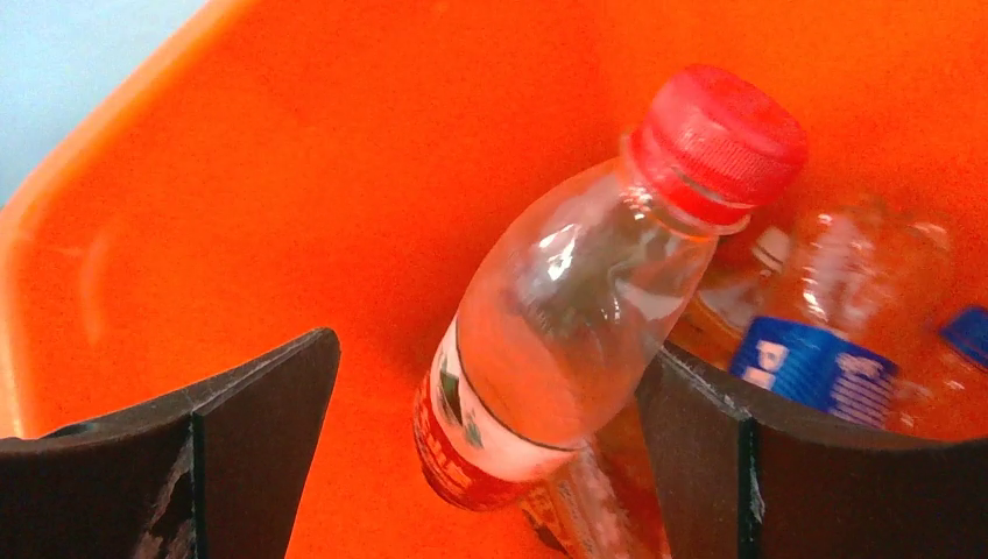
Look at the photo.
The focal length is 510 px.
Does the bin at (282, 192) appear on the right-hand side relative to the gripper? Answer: nope
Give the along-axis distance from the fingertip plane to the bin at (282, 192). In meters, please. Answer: 0.084
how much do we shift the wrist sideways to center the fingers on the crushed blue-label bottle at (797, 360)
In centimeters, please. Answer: 13.0 to the right
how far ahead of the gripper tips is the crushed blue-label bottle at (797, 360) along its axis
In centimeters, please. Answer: 2.8
